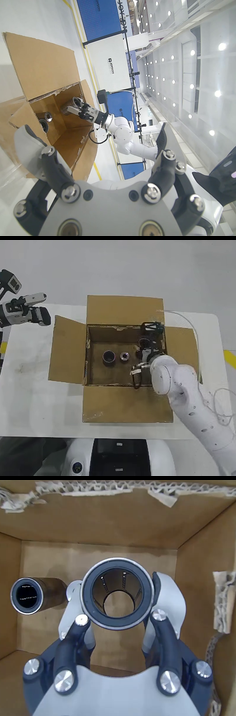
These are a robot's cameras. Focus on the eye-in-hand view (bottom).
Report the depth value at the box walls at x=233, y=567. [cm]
8.1 cm, roughly.
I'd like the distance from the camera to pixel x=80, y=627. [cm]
Depth: 8.9 cm.
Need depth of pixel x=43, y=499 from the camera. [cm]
10.1 cm, roughly.
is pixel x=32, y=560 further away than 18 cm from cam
yes
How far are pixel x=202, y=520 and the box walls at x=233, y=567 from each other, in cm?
Looks like 5.6 cm.
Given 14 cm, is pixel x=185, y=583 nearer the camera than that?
no
